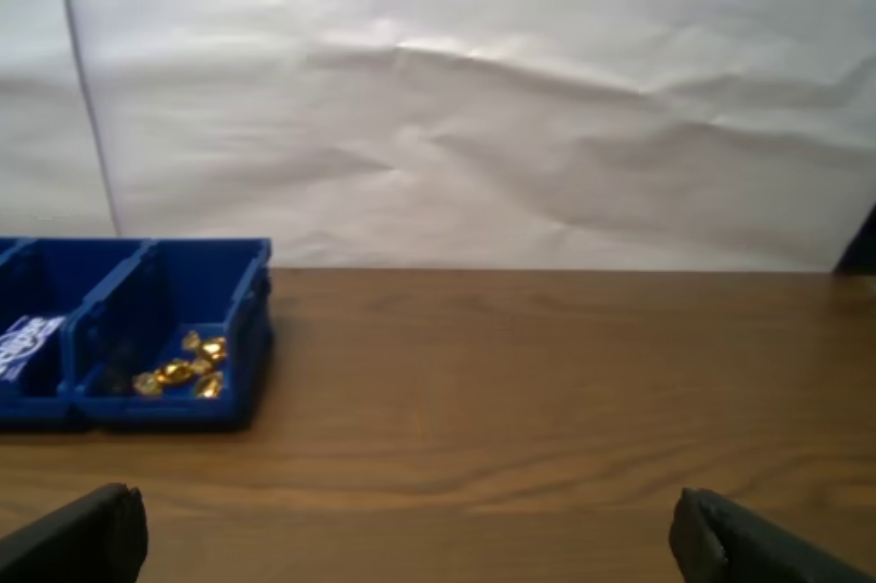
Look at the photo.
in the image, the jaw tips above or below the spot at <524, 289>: below
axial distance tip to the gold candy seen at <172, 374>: 26.8 cm
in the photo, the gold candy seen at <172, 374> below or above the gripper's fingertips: above
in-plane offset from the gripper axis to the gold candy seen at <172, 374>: left 18.3 cm, down 16.0 cm
